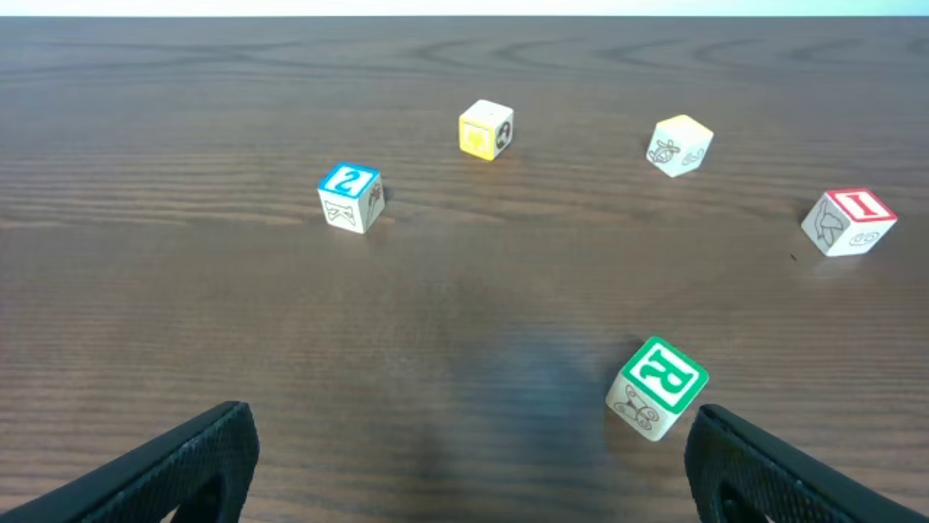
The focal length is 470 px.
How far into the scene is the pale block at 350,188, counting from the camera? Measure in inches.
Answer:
About 11.3 inches from the camera.
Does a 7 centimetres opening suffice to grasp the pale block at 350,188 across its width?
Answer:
Yep
